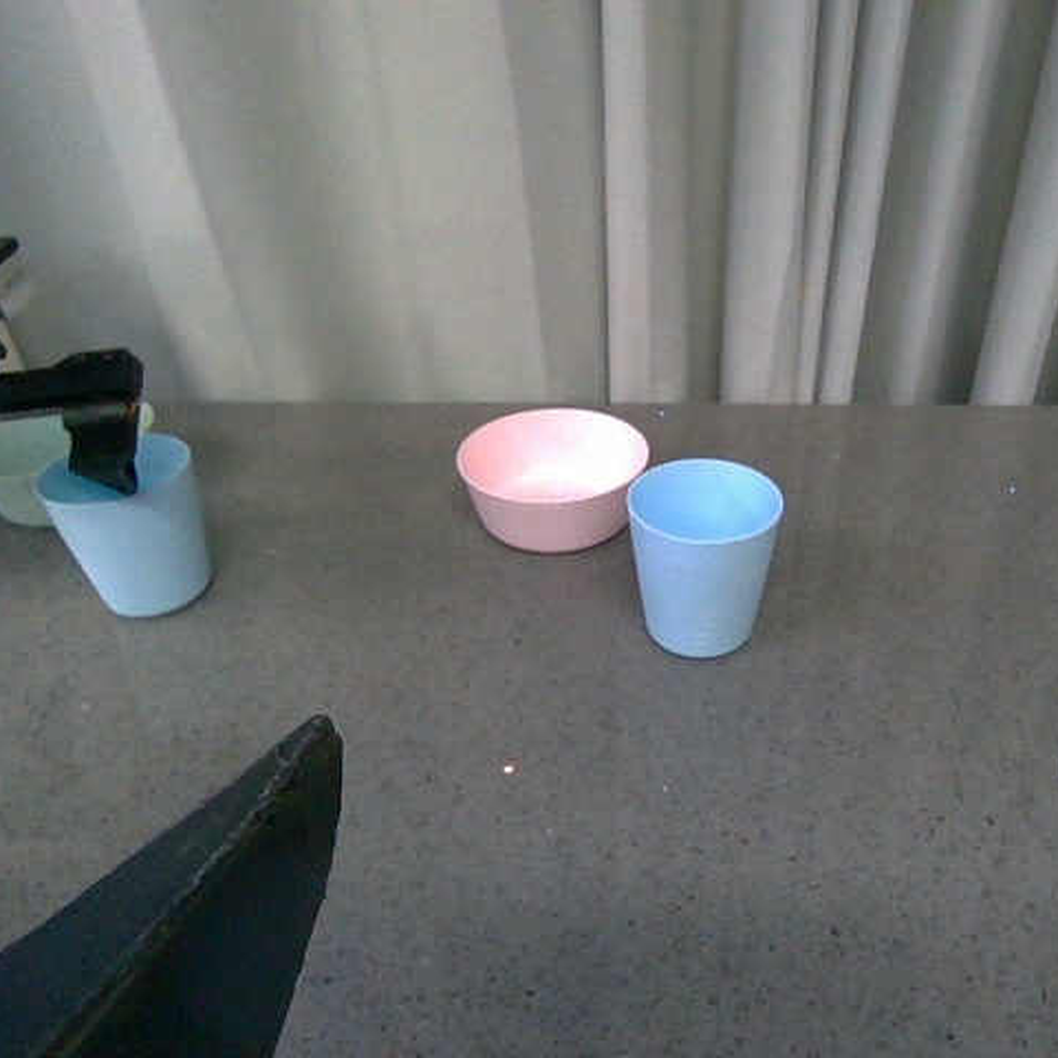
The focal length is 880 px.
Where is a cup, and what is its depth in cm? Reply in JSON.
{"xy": [704, 516], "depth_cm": 47.8}
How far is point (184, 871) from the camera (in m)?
0.073
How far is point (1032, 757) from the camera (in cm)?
40.4
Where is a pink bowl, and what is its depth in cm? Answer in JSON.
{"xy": [547, 472], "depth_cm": 61.0}
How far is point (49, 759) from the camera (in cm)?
40.5
